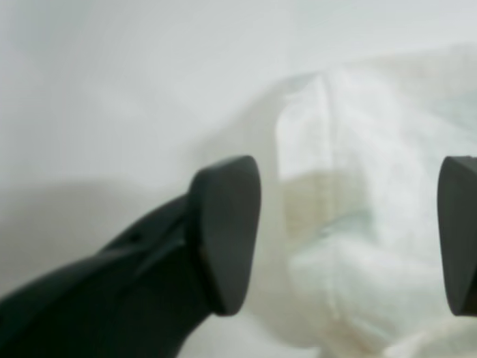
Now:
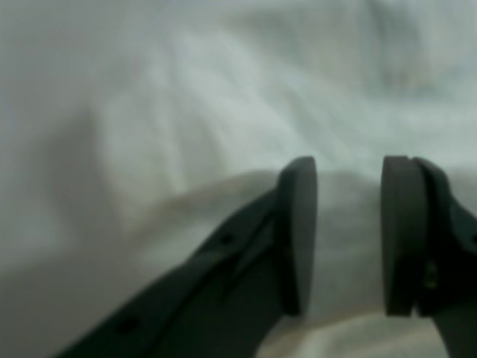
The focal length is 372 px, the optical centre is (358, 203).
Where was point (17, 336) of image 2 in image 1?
hidden
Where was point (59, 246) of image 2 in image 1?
hidden
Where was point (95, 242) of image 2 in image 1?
hidden
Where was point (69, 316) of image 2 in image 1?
hidden
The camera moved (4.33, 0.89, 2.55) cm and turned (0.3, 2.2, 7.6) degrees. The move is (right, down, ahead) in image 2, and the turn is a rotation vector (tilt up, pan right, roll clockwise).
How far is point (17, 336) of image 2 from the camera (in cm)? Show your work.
Match in image 1: hidden, so can't triangulate
Depth ≈ 17.1 cm
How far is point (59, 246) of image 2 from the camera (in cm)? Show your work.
Match in image 1: hidden, so can't triangulate
Depth ≈ 16.5 cm
